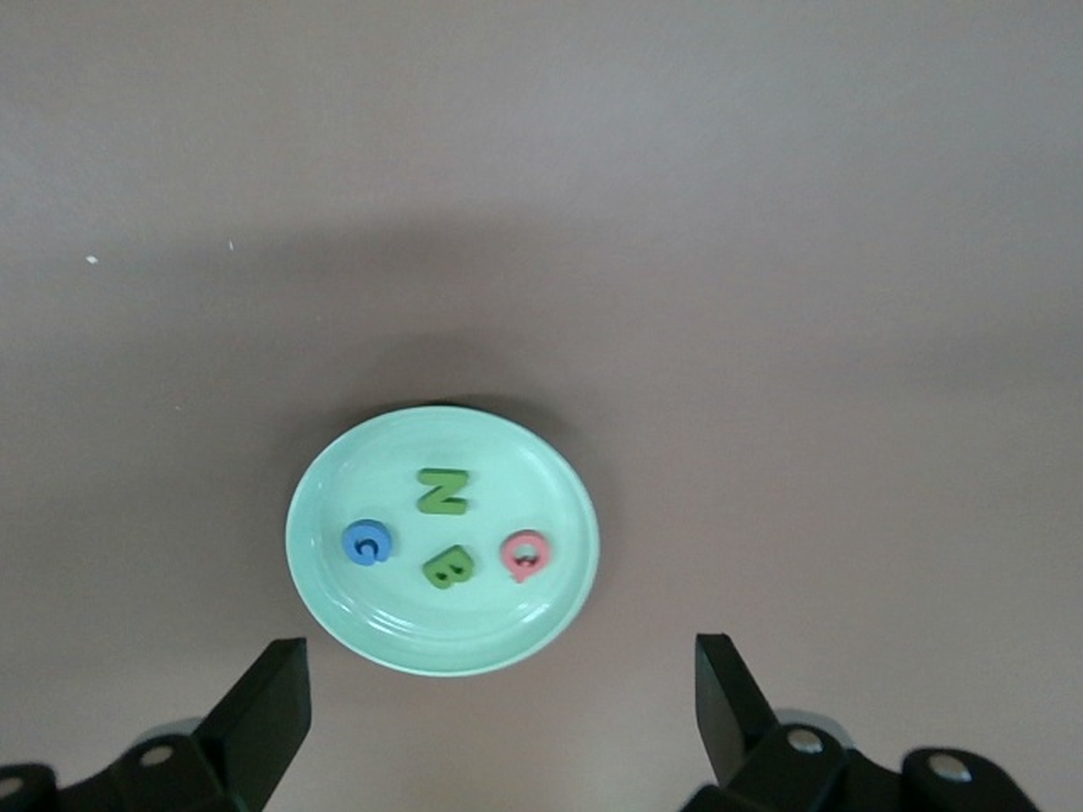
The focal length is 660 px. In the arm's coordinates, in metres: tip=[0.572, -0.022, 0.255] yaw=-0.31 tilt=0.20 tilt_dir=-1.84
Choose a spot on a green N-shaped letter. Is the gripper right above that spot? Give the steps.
Green N-shaped letter: pixel (449, 481)
Spot straight below the gripper: (519, 373)
Error right in the picture ≈ -0.046 m
Error up in the picture ≈ -0.068 m
Picture right, in the arm's axes = (cos(yaw), sin(yaw)) = (cos(-0.31), sin(-0.31)) = (0.952, -0.305)
Picture up, in the arm's axes = (-sin(yaw), cos(yaw)) = (0.305, 0.952)
Move = error right × picture right + error up × picture up = -0.046 × (0.952, -0.305) + (-0.068) × (0.305, 0.952) = (-0.065, -0.051) m
New position = tip + move = (0.572, -0.022) + (-0.065, -0.051) = (0.507, -0.073) m
Distance to move = √((-0.065)² + (-0.051)²) = 0.083 m
Lined up (within 0.02 m)? 0.083 ≥ 0.02, so no
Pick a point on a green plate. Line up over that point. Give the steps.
Green plate: pixel (479, 574)
Spot straight below the gripper: (519, 373)
Error right in the picture ≈ -0.030 m
Error up in the picture ≈ -0.142 m
Picture right, in the arm's axes = (cos(yaw), sin(yaw)) = (cos(-0.31), sin(-0.31)) = (0.952, -0.305)
Picture up, in the arm's axes = (-sin(yaw), cos(yaw)) = (0.305, 0.952)
Move = error right × picture right + error up × picture up = -0.030 × (0.952, -0.305) + (-0.142) × (0.305, 0.952) = (-0.072, -0.126) m
New position = tip + move = (0.572, -0.022) + (-0.072, -0.126) = (0.500, -0.148) m
Distance to move = √((-0.072)² + (-0.126)²) = 0.145 m
Lined up to begin with (within 0.02 m)? 0.145 ≥ 0.02, so no
